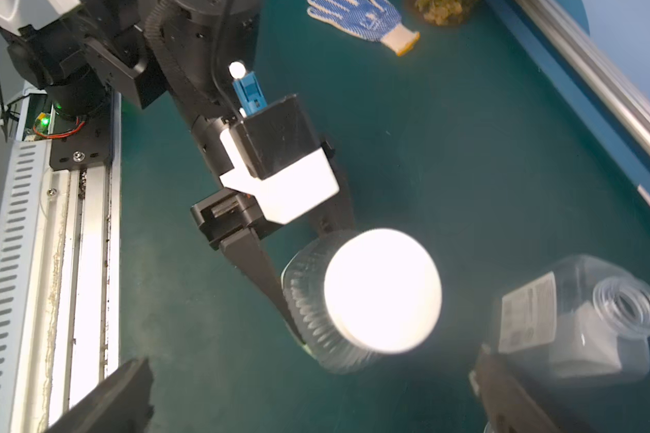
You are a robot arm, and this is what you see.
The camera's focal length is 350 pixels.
Tell me: the white cap at (383,293) or the slim bottle at (575,323), which is nearer the camera? Tell me briefly. The white cap, by the look of it.
Check whether the width of the white cap at (383,293) is under 2 centimeters. Answer yes or no. No
How far apart, point to point, are the slim bottle at (575,323) and the white cap at (383,293)? Tell me briefly. They're about 25.6 centimeters apart.
